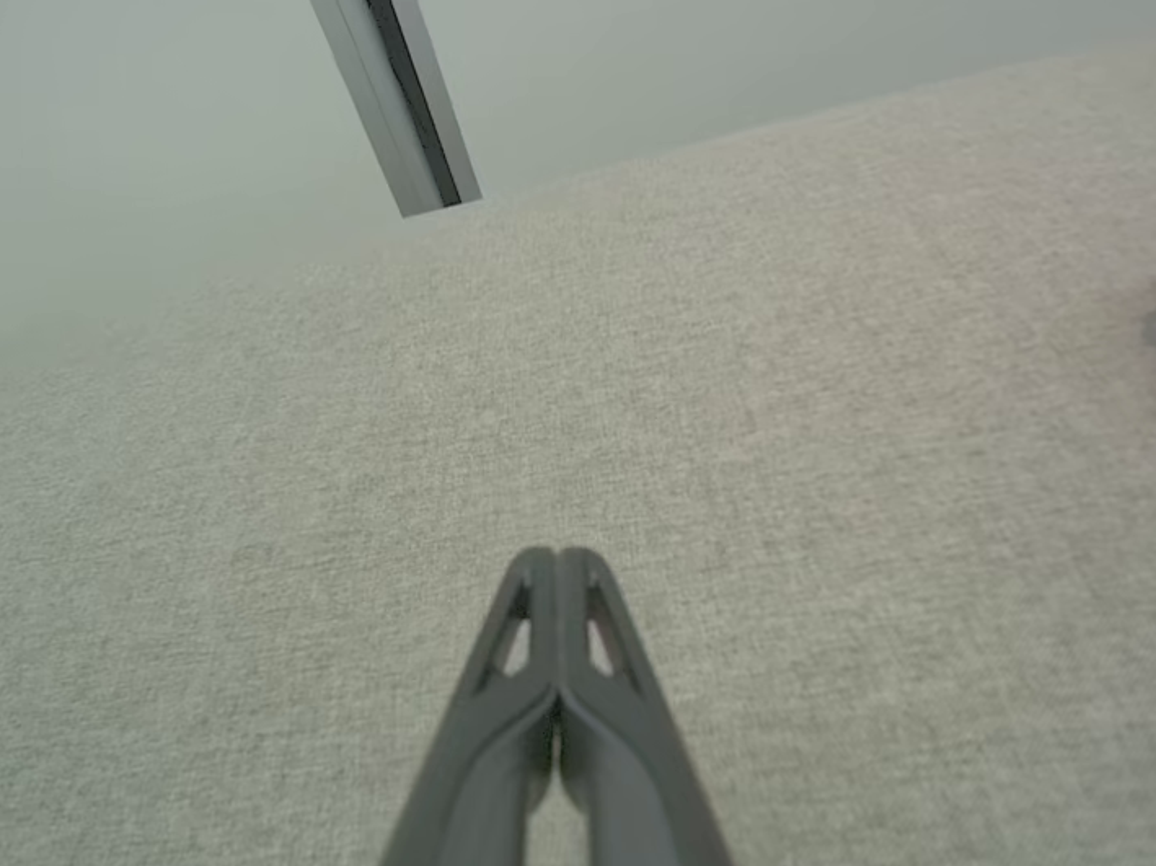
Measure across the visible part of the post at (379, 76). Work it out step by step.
Actual span ≈ 7.0 cm
Endpoints: (347, 88), (435, 57)
Apparent span = √((435 - 347)² + (88 - 57)²) = 93 px
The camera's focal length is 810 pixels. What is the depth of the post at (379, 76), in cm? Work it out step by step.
Distance from the camera = focal length × actual span / apparent span = 810 × 7.0 / 93 = 61.0 cm
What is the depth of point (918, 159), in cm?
27.6
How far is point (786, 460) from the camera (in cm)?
18.3
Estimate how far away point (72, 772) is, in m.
0.174
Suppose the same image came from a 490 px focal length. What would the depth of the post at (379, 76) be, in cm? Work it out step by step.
Distance from the camera = focal length × actual span / apparent span = 490 × 7.0 / 93 = 36.9 cm
